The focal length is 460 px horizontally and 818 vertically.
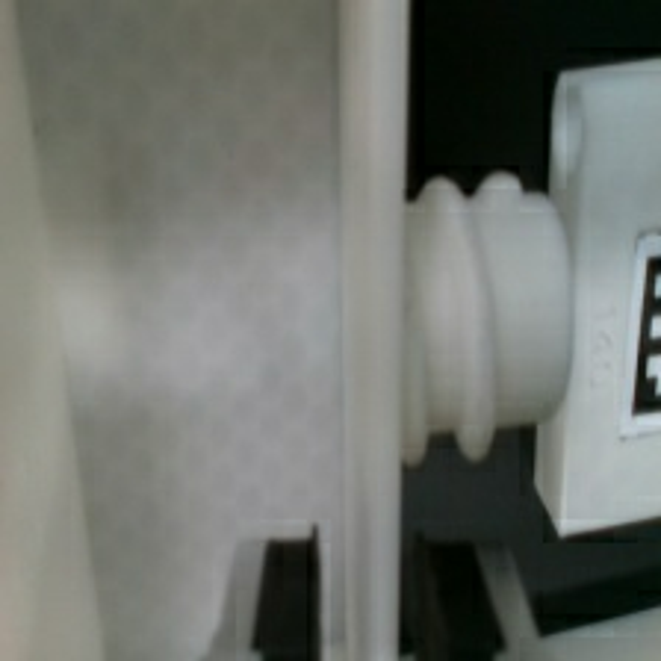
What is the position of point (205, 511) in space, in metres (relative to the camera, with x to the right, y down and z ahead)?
(-0.030, 0.024, 0.108)

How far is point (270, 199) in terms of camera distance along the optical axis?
0.312 ft

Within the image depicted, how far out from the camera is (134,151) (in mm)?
91

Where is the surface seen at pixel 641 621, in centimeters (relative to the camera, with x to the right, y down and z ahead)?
(8.2, 4.5, 12.5)

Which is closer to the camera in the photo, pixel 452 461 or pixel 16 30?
pixel 16 30

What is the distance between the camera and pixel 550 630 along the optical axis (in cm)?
12.5

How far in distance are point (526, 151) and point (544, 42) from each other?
0.49 inches

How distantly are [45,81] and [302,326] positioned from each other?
55 millimetres

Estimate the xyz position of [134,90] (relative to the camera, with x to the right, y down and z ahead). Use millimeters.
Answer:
(-38, -25, 89)

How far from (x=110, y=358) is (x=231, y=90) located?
0.041 metres

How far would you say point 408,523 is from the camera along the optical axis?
0.115m

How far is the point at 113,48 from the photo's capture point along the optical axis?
0.087 m

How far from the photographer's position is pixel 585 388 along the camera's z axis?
0.096 metres

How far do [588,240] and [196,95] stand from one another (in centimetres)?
7.7

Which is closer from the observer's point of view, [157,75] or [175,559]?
[157,75]

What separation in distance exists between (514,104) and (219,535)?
0.084m

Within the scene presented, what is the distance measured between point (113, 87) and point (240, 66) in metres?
0.024

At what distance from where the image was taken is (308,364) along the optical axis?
103 mm

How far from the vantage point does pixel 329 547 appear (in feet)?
0.369

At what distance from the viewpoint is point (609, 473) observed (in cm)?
10.1
